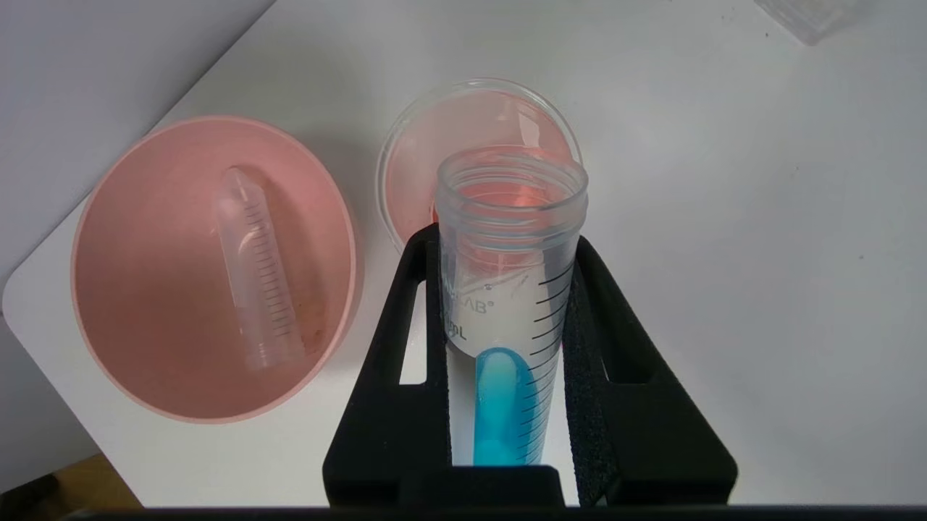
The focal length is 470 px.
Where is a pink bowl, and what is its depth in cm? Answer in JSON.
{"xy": [149, 281], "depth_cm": 26.5}
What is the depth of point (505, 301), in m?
0.104
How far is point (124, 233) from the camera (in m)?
0.252
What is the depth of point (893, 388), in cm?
25.2
